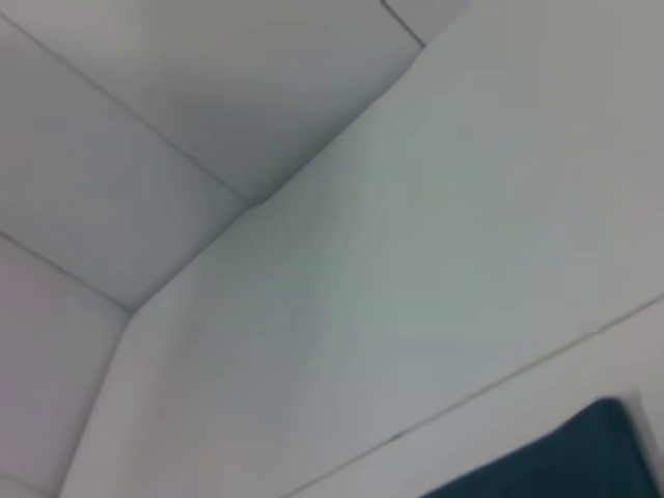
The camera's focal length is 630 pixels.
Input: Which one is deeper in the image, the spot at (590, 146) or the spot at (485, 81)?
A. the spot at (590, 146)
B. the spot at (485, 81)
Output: B
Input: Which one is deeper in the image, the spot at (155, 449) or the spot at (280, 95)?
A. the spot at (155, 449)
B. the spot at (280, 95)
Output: B
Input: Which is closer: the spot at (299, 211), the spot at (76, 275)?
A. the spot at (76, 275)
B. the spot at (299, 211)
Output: B
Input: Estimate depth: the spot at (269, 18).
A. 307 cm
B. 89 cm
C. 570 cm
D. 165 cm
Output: B
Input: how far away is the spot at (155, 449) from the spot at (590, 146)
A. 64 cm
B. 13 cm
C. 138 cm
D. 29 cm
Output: A
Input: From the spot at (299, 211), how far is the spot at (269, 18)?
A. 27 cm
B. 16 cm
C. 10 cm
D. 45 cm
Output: A
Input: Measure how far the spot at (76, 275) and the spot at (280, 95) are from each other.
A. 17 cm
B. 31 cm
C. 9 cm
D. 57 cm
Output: D
